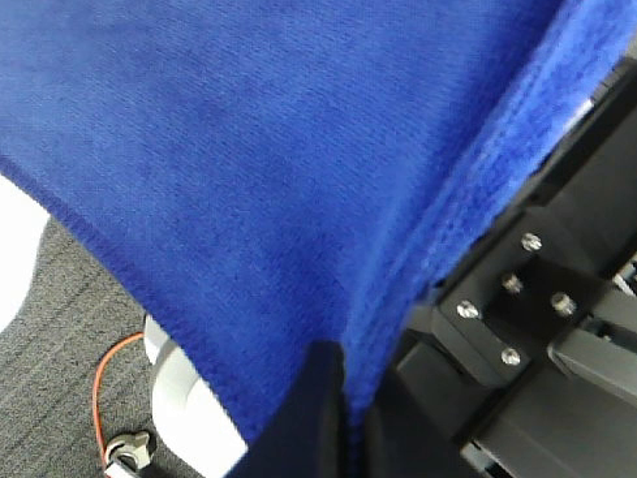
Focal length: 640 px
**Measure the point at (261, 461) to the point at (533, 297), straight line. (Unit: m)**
0.266 metres

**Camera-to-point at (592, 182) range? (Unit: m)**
0.402 metres

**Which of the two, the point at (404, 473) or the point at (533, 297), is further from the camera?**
the point at (533, 297)

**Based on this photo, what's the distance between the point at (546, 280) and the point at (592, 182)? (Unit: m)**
0.114 metres

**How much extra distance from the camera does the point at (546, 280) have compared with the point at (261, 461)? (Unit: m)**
0.241 metres

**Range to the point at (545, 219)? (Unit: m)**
0.345 metres

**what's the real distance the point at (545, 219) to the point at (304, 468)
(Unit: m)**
0.297 metres

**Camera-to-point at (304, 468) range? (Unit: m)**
0.078 metres

